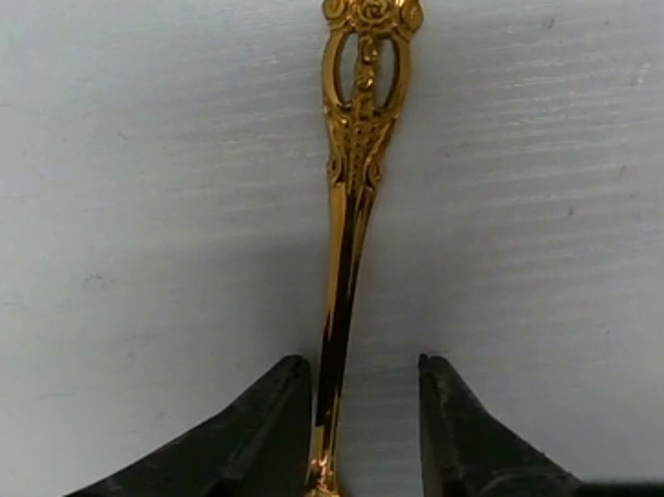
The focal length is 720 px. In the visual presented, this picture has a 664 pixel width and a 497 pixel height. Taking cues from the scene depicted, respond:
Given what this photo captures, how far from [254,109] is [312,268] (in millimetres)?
32

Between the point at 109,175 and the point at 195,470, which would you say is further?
the point at 109,175

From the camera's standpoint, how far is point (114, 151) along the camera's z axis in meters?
0.137

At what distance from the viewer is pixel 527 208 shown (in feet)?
0.445

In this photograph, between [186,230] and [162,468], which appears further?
[186,230]

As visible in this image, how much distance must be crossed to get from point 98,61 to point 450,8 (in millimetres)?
62

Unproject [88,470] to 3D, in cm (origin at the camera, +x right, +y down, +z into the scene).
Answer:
(-5.4, 5.0, 16.2)

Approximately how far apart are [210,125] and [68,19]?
29mm

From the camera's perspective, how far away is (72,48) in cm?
13.2

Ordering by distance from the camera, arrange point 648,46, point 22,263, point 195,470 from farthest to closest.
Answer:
point 22,263
point 648,46
point 195,470

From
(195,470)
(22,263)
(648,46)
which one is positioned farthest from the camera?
(22,263)

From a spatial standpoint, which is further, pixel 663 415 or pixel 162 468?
pixel 663 415

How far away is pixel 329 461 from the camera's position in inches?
6.14

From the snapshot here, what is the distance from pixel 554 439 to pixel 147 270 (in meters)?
0.093

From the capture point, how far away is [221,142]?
135 mm

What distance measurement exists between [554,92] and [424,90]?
2.3cm

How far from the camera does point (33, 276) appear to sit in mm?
147

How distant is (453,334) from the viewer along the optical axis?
14.5cm

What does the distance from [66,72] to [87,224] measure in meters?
0.028

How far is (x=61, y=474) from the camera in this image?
163mm

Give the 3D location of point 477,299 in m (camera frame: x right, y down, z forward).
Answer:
(0.029, 0.010, 0.143)

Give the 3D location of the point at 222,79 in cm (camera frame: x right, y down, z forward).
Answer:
(-1.9, -3.0, 13.2)

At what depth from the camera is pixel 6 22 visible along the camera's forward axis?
0.430 ft
